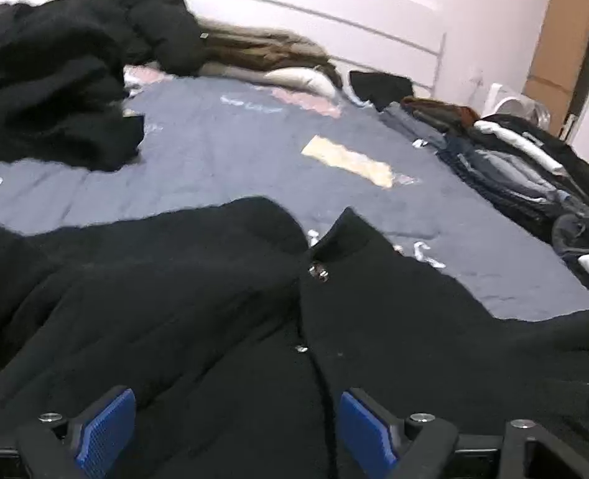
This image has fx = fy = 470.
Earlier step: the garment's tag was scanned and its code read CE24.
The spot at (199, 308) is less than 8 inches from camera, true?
No.
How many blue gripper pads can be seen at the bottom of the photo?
Two
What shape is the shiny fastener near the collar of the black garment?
It is small and round.
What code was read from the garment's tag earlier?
The code read from the tag was CE24.
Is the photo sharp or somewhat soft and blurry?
Somewhat soft and blurry
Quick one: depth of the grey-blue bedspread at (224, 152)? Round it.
30 inches.
